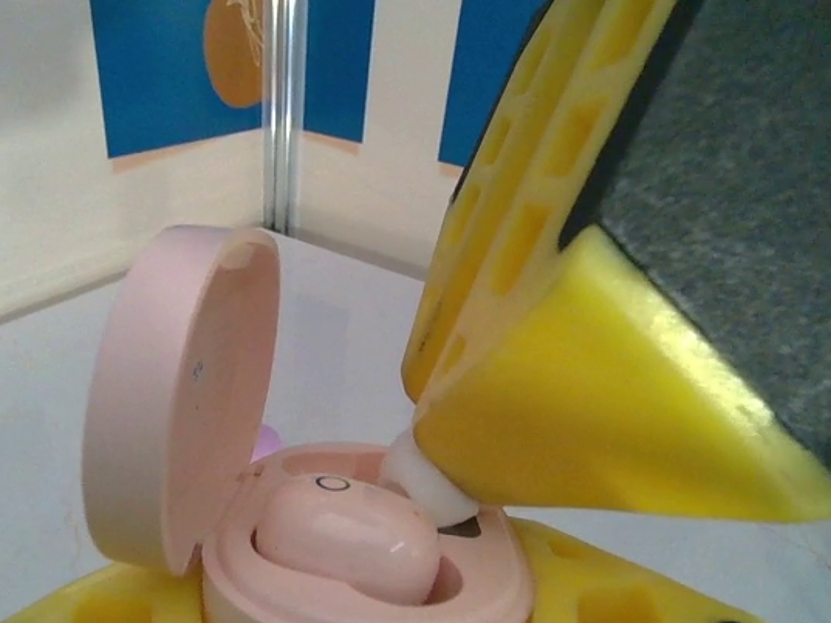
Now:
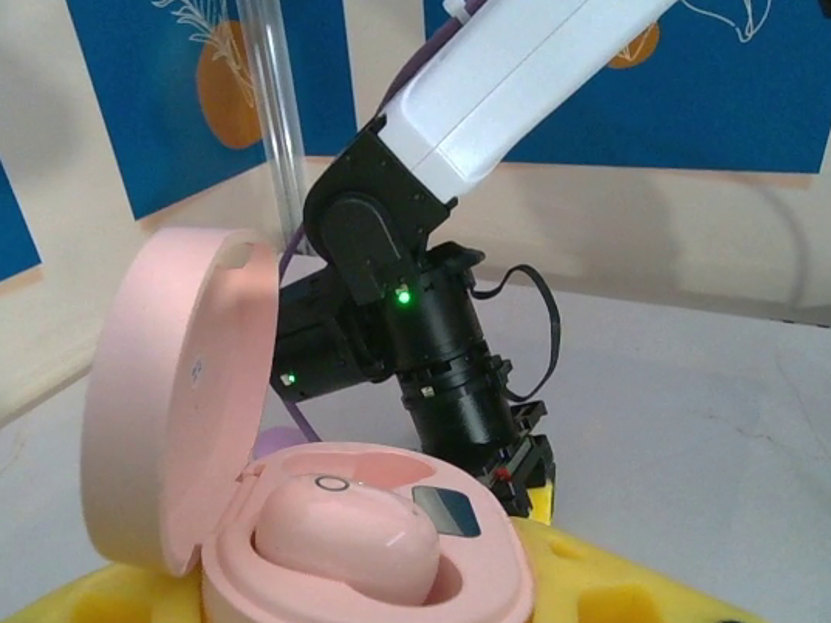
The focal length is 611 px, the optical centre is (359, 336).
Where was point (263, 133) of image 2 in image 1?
[264, 97]
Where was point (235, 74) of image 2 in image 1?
[247, 27]
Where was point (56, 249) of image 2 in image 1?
[12, 171]
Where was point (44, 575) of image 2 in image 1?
out of view
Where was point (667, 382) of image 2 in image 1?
hidden
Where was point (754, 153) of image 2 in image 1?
hidden
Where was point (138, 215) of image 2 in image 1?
[112, 154]
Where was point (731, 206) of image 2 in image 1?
hidden
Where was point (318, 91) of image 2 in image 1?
[330, 65]
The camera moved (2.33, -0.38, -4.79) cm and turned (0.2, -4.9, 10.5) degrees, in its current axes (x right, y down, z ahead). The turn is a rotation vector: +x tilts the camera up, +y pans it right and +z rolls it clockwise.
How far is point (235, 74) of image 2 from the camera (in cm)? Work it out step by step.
In image 1: (247, 27)
Lens distortion: small
With the camera's turn undone = (247, 27) rotated by (-0.2, 4.9, -10.5) degrees = (247, 55)
Disparity in y = 55 - 74 = -19 px
Pixels from centre = 55 - 336 = -281 px
Depth = (focal length * move down - pixels from centre * move ahead) / disparity = (611 * (-0.38) - (-281) * (-4.79)) / (-19) = (-232.18 - 1345.99) / (-19) = -1578.17 / (-19) = 83.1 cm
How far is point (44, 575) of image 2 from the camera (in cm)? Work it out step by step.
In image 1: out of view, so can't triangulate
Depth ~ 42.7 cm
